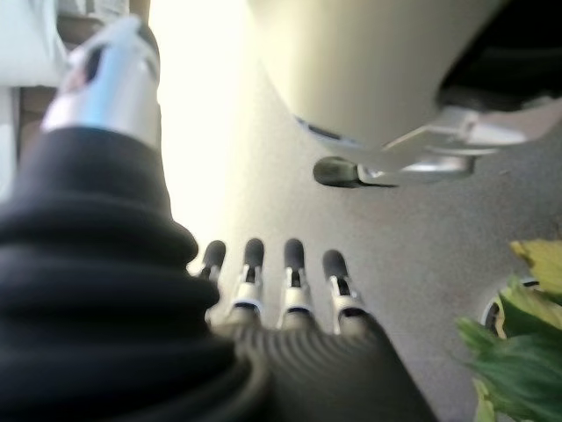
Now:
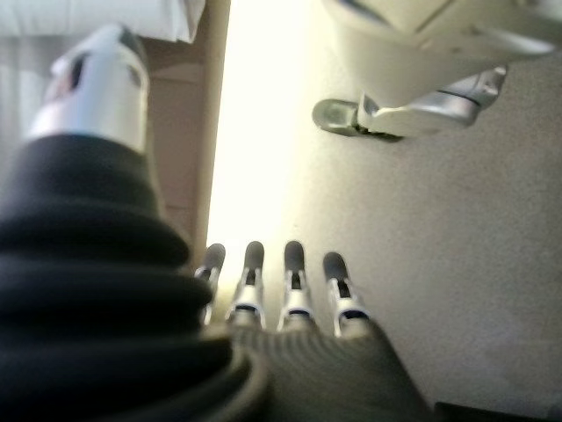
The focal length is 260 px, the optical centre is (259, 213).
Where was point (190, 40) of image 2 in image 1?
hidden
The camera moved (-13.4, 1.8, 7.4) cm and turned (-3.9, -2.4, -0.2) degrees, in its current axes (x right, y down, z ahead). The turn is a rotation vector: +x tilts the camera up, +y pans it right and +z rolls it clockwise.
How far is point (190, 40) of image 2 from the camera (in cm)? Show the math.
In image 1: hidden, so can't triangulate
Estimated depth ≈ 39.2 cm
